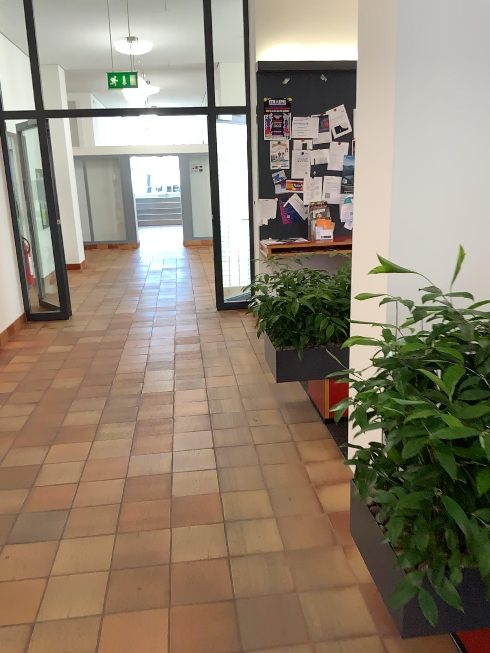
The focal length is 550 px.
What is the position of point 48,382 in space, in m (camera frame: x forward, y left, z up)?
(4.45, 1.59, -0.52)

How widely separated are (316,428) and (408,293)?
1.66 metres

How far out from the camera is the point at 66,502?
280cm

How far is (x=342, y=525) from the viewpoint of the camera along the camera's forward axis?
2.58 meters

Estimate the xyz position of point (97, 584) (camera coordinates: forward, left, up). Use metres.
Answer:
(2.23, 0.60, -1.08)

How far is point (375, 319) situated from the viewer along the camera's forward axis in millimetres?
1860

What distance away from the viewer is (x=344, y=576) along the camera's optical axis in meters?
2.23

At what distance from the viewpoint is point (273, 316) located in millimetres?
3457

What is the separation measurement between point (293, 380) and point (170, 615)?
173 centimetres

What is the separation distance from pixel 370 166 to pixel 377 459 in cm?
133

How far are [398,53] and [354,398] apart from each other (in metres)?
1.37

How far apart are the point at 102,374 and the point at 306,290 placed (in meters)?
2.12

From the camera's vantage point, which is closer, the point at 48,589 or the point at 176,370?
the point at 48,589

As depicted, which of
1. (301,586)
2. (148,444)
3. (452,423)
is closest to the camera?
(452,423)

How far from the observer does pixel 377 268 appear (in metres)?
1.65

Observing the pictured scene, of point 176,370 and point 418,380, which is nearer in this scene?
point 418,380

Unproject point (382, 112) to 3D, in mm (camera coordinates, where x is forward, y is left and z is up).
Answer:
(2311, -588, 876)

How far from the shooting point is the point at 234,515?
266 cm

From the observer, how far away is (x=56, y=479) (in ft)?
9.90

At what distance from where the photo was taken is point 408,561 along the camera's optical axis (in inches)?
59.3

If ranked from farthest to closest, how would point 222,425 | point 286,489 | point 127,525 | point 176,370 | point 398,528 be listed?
point 176,370 → point 222,425 → point 286,489 → point 127,525 → point 398,528

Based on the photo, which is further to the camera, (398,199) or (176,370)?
(176,370)

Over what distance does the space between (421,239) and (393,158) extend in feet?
1.17
